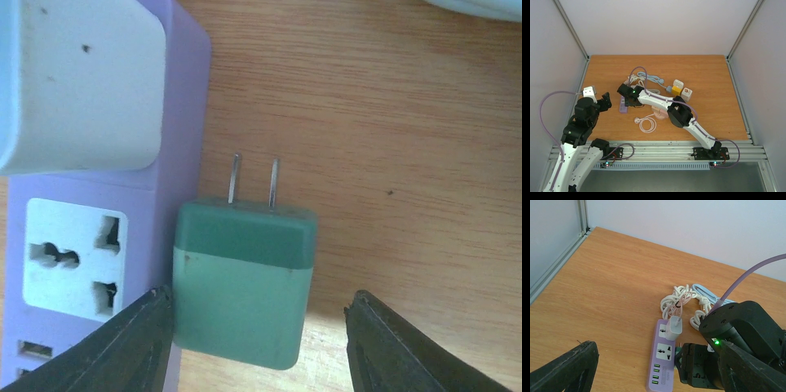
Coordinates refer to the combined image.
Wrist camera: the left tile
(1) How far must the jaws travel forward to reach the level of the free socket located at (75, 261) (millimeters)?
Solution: The free socket located at (75, 261): 6 mm.
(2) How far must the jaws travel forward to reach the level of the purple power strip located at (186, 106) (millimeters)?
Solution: The purple power strip located at (186, 106): 30 mm.
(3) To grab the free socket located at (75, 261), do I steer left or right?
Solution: Left!
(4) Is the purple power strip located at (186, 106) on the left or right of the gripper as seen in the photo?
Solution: It's left for the purple power strip located at (186, 106).
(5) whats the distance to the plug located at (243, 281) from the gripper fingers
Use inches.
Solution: I estimate 0.5 in.
